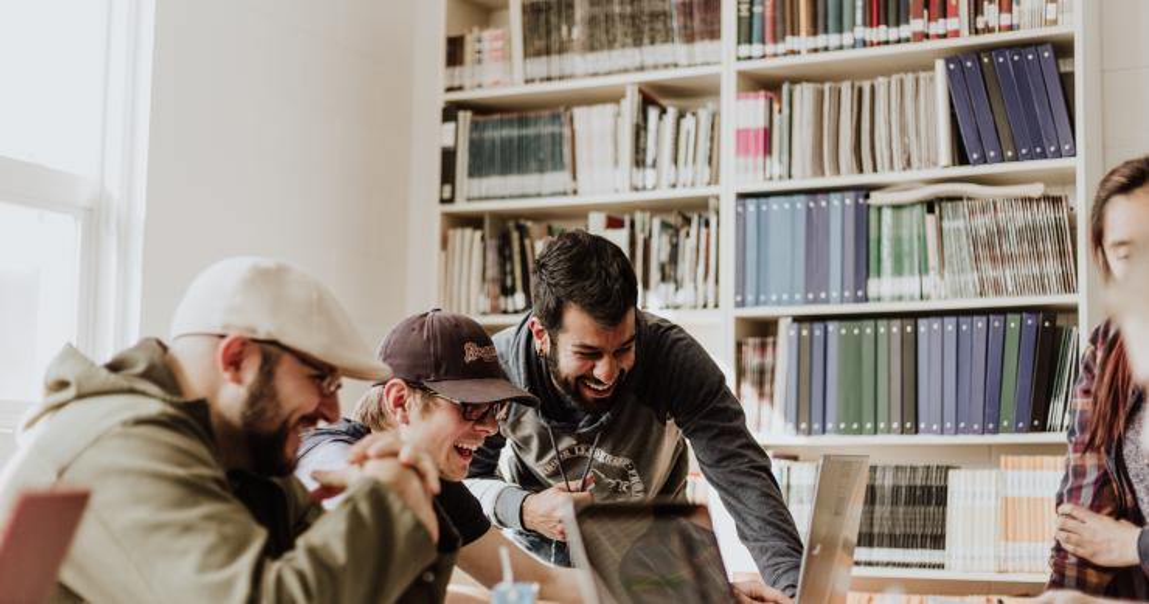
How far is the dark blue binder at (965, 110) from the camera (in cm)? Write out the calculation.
Opposite edges: (948, 57), (976, 164)
Real span ~ 32.2 cm
Apparent span = sqrt((976 - 948)**2 + (164 - 57)**2) = 111 px
Focal length ~ 1340 px
Distance = focal length * real span / apparent span = 1340 * 32.2 / 111 = 388.7 cm
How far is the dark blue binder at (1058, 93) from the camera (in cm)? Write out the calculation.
Opposite edges: (1044, 44), (1070, 156)
Real span ~ 32.3 cm
Apparent span = sqrt((1070 - 1044)**2 + (156 - 44)**2) = 115 px
Distance = focal length * real span / apparent span = 1340 * 32.3 / 115 = 376.4 cm
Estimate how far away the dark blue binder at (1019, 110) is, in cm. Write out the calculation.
Opposite edges: (1004, 47), (1032, 159)
Real span ~ 32.7 cm
Apparent span = sqrt((1032 - 1004)**2 + (159 - 47)**2) = 115 px
Distance = focal length * real span / apparent span = 1340 * 32.7 / 115 = 381.0 cm
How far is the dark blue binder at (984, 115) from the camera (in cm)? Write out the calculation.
Opposite edges: (968, 54), (996, 162)
Real span ~ 32.3 cm
Apparent span = sqrt((996 - 968)**2 + (162 - 54)**2) = 112 px
Distance = focal length * real span / apparent span = 1340 * 32.3 / 112 = 386.4 cm
